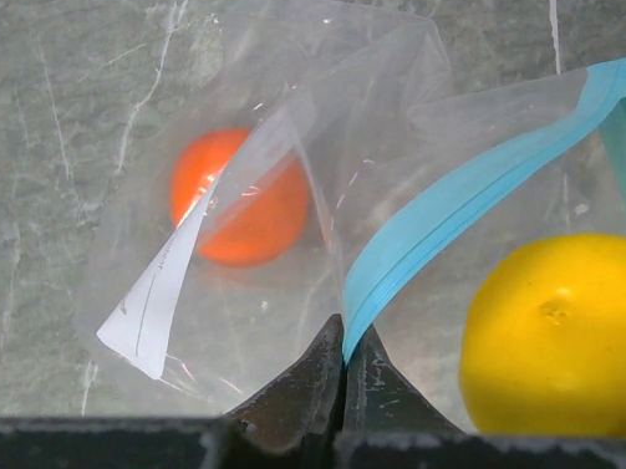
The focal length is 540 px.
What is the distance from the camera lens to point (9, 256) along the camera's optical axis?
380 millimetres

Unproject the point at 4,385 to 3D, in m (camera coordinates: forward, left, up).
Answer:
(0.389, 0.211, -0.104)

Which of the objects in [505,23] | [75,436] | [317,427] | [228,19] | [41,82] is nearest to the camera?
[75,436]

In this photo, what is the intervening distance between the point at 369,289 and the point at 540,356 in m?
0.050

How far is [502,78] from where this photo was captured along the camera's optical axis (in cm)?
31.4

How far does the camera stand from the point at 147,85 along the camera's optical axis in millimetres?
354

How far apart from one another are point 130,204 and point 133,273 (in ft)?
0.146

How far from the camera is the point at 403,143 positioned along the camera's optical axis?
32.5 centimetres

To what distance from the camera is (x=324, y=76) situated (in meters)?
0.332

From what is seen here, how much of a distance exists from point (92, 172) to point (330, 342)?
0.293 metres

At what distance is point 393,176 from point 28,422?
30.2 centimetres

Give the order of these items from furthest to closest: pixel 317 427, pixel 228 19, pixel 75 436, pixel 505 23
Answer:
pixel 228 19
pixel 505 23
pixel 317 427
pixel 75 436

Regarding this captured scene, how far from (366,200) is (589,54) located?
0.157m

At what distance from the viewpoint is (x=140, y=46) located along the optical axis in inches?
13.92

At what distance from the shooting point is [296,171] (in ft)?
1.035

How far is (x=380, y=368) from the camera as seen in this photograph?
0.101m

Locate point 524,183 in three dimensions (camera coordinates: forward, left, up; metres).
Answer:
(0.316, -0.129, 0.031)

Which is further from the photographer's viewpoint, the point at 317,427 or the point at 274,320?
the point at 274,320

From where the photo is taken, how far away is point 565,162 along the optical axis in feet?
1.016

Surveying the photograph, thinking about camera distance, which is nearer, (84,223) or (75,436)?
(75,436)

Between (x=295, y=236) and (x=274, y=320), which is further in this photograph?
(x=274, y=320)

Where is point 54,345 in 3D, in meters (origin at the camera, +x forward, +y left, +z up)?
(0.379, 0.173, -0.075)

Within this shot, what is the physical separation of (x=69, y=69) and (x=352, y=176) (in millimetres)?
193
